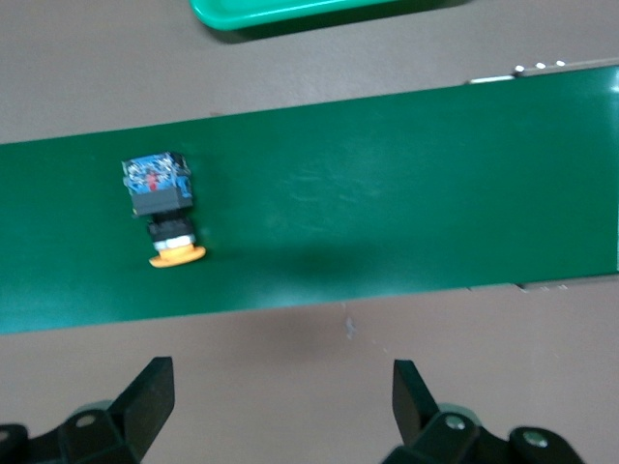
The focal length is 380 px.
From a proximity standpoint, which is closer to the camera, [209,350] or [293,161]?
[293,161]

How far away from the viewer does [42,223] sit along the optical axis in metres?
0.28

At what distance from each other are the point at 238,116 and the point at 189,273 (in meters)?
0.12

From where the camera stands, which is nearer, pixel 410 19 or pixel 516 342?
pixel 410 19

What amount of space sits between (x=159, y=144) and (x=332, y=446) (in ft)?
1.11

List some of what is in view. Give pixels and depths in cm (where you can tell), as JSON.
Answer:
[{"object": "green tray", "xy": [290, 11]}, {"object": "conveyor belt", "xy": [387, 222], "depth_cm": 27.8}]

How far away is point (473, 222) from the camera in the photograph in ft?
0.91

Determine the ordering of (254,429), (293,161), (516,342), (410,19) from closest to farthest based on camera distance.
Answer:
(293,161) → (410,19) → (516,342) → (254,429)

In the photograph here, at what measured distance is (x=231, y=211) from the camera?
0.28m

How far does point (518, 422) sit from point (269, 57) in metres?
0.43

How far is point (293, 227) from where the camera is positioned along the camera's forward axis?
281 millimetres

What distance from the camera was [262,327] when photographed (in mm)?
370

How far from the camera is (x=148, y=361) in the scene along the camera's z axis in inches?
14.97

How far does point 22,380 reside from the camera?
15.32 inches

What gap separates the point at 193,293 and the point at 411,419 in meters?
0.21

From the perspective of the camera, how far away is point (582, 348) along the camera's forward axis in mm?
362

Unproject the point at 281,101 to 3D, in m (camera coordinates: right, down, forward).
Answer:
(-0.027, -0.119, 0.335)

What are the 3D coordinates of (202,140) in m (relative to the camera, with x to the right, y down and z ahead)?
(-0.080, -0.068, 0.272)
